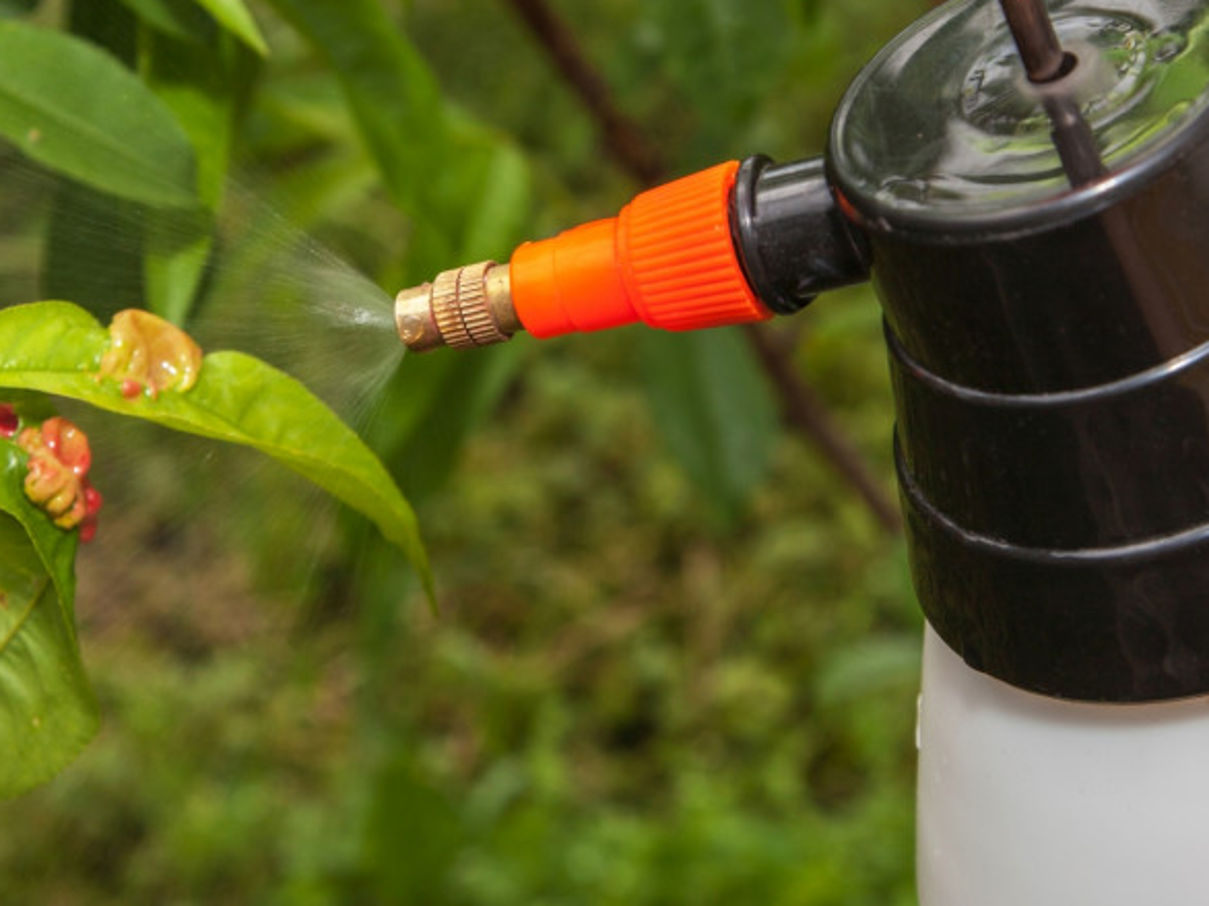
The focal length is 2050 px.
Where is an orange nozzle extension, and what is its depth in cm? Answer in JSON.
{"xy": [601, 277], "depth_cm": 26.7}
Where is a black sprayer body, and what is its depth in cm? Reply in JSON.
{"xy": [1139, 358], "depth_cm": 23.2}
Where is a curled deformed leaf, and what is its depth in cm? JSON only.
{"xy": [192, 411], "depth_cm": 27.8}
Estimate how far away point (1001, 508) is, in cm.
24.5
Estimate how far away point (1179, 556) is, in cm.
23.9
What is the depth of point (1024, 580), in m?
0.246
